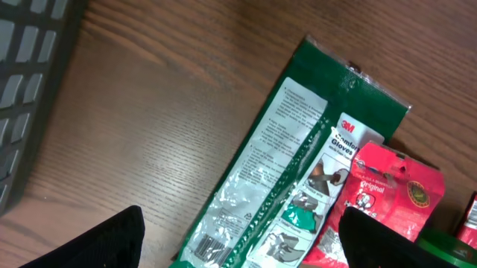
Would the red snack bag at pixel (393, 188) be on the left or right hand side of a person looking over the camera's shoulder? Right
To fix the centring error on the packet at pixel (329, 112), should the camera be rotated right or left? Right
